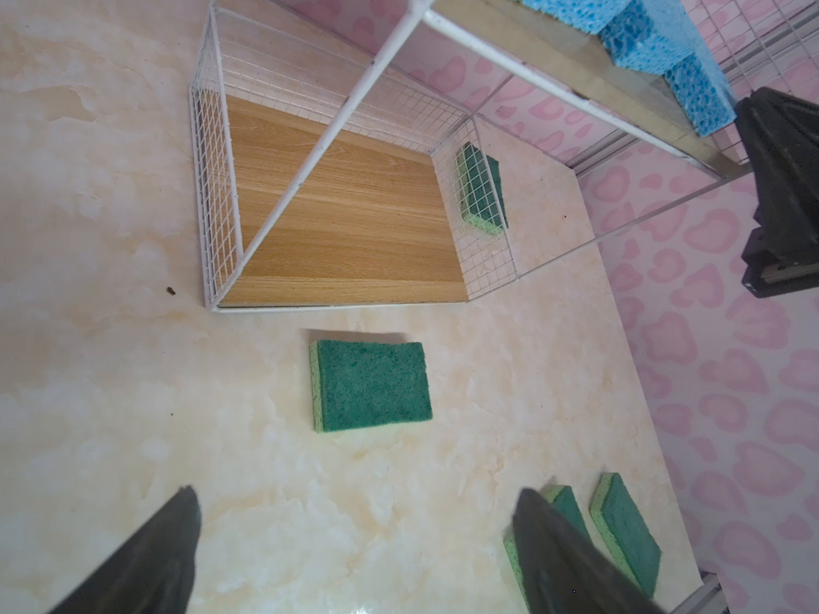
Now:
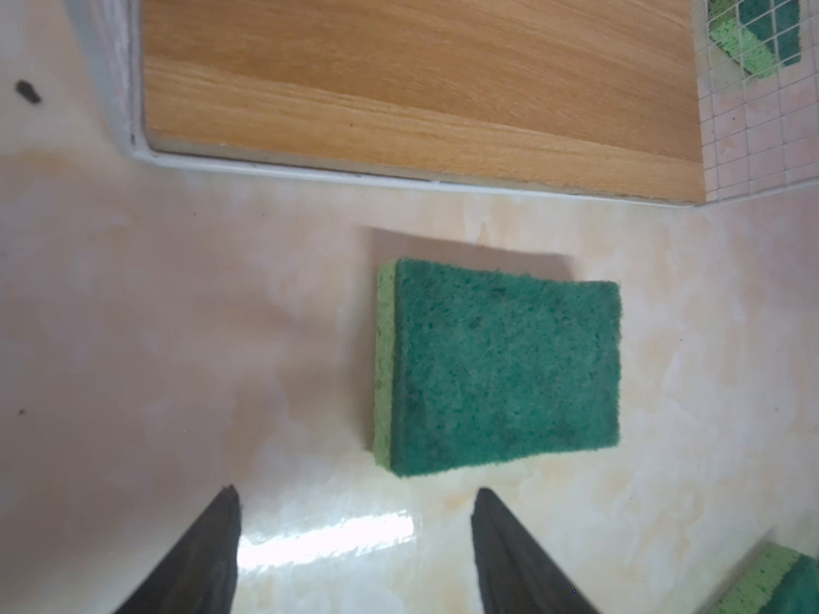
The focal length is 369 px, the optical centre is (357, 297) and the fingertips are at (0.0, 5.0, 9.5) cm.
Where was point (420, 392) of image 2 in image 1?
[332, 394]
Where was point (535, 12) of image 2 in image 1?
[368, 230]
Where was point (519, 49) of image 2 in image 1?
[362, 246]
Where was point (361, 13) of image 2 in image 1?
[293, 245]
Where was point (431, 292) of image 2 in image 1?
[333, 352]
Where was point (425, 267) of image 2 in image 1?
[330, 342]
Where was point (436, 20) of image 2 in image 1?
[324, 241]
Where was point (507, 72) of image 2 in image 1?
[358, 256]
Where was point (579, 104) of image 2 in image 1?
[394, 265]
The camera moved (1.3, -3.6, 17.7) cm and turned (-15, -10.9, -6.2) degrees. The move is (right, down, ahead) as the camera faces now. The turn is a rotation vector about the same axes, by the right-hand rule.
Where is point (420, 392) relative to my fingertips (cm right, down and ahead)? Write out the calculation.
Same point in image 1: (332, 394)
Lens distortion: small, but non-square pixels can throw off triangulation
Estimated depth ≈ 12.4 cm
Right of the camera ≈ 2.1 cm
Down from the camera ≈ 3.0 cm
Offset = (right, down, depth) − fingertips = (2.1, 3.0, 12.4) − (0.0, 5.0, 9.5) = (2.1, -2.0, 2.9) cm
Is that point where the fingertips would close? no
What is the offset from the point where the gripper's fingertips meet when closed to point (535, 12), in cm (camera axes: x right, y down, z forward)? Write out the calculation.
Same point in image 1: (368, 230)
Lens distortion: small, but non-square pixels can throw off triangulation
Estimated depth ≈ 16.5 cm
Right of the camera ≈ 8.0 cm
Down from the camera ≈ -12.0 cm
Offset = (right, down, depth) − fingertips = (8.0, -12.0, 16.5) − (0.0, 5.0, 9.5) = (8.0, -17.0, 7.0) cm
Is that point where the fingertips would close? no
